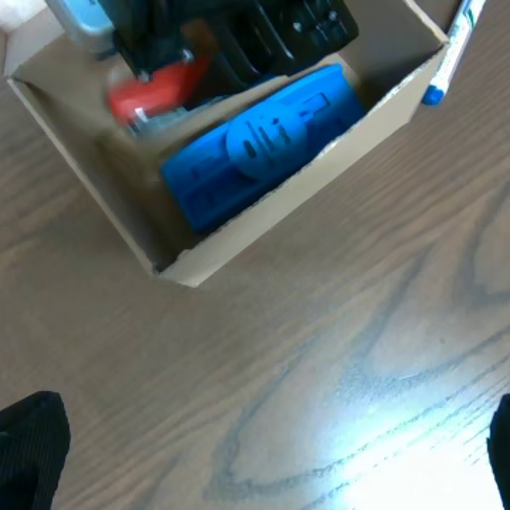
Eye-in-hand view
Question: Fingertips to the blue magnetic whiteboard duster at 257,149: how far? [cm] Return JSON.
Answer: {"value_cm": 23.1}

